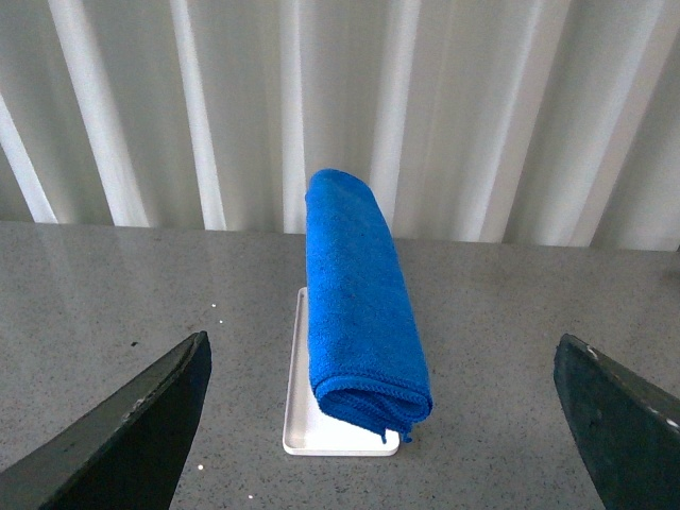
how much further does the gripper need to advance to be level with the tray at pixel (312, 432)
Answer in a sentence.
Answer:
Moving straight along its axis, the tool tip reaches the level of the tray at pixel (312, 432) after 18.7 cm.
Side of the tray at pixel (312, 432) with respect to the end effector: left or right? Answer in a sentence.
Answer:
Relative to my fingers, the tray at pixel (312, 432) is on my left.
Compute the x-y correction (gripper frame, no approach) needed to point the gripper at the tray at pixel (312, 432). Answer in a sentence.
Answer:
Move the gripper 3.4 cm to the left and 26.9 cm down.
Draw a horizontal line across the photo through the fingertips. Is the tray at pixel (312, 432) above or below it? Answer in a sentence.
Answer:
In the photo, the tray at pixel (312, 432) is below the fingertips.
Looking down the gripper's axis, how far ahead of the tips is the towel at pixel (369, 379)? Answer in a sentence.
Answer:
Depth-wise, along the approach, the towel at pixel (369, 379) lies in front of the fingers by 12.8 cm.
